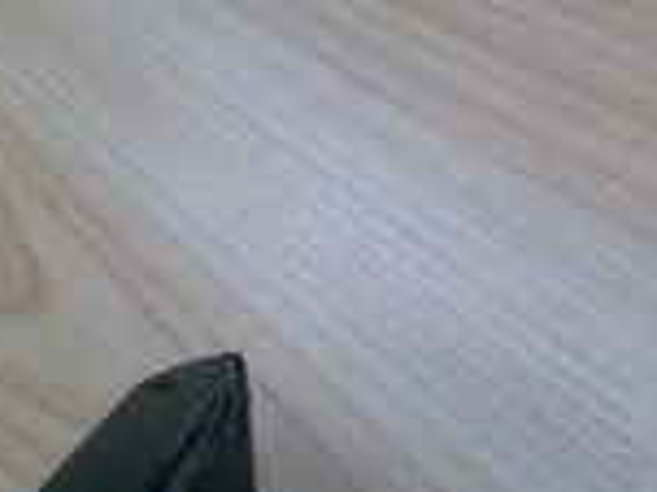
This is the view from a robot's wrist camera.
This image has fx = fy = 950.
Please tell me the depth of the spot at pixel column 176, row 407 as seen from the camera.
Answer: about 0.081 meters
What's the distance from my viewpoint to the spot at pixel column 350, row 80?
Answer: about 0.149 meters
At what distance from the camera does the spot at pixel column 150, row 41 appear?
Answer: about 0.158 meters
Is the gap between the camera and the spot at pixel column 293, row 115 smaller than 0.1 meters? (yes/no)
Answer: no
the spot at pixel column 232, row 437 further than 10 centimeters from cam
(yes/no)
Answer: no
